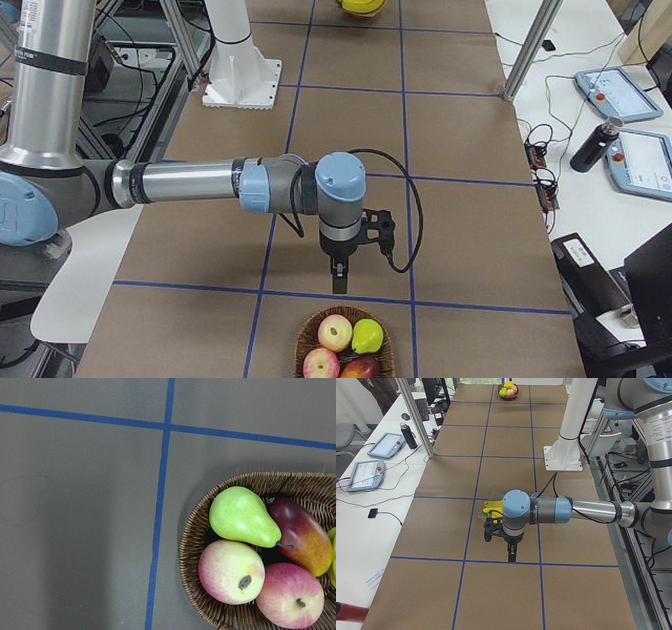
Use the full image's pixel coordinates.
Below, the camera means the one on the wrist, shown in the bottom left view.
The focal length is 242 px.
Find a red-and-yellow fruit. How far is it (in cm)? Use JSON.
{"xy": [301, 535], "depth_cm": 30.8}
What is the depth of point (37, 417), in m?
0.34
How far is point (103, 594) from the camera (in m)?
0.35
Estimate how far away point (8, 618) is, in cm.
34.2
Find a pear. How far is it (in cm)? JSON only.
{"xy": [242, 516], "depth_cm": 29.9}
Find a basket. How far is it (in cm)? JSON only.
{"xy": [193, 535], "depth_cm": 34.0}
